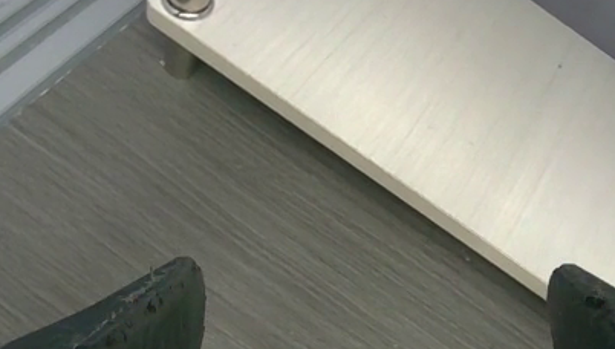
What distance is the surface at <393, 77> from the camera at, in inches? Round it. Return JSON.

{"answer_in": 16}

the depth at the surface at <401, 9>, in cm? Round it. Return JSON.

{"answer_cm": 45}

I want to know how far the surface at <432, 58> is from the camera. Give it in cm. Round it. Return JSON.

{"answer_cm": 43}

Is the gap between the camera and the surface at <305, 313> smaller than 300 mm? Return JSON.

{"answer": false}

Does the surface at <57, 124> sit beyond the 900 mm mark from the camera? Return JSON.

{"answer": false}

